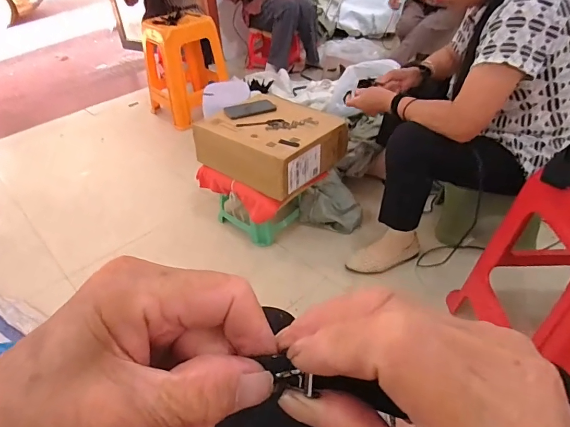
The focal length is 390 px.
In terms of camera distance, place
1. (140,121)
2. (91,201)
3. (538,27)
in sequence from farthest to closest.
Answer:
1. (140,121)
2. (91,201)
3. (538,27)

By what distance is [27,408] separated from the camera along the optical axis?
113 mm

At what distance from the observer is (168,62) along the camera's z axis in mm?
1905

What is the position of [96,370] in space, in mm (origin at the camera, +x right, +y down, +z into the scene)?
(-61, 50, 119)

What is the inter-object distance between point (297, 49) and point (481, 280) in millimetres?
2256

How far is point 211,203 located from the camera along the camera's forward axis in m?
1.500

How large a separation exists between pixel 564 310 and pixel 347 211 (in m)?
0.729

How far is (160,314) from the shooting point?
0.426 feet

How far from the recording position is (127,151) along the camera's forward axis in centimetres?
192.2

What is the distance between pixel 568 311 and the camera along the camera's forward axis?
0.711 m

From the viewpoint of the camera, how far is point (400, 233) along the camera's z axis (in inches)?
47.29

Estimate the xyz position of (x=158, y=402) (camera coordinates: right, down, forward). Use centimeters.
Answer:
(-4.0, 6.0, 12.0)

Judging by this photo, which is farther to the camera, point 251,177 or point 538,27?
point 251,177

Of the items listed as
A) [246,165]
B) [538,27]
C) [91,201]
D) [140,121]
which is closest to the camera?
[538,27]

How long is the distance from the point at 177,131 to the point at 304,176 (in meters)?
1.133

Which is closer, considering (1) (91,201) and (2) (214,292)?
(2) (214,292)

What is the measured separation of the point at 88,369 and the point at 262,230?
121.0cm

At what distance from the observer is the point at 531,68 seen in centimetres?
88.6

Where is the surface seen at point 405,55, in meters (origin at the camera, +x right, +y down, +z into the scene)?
(0.713, -0.944, 2.431)

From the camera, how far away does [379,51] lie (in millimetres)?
2272

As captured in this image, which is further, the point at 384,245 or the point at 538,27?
the point at 384,245

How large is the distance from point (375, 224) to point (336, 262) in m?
0.254

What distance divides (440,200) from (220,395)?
140.9 cm
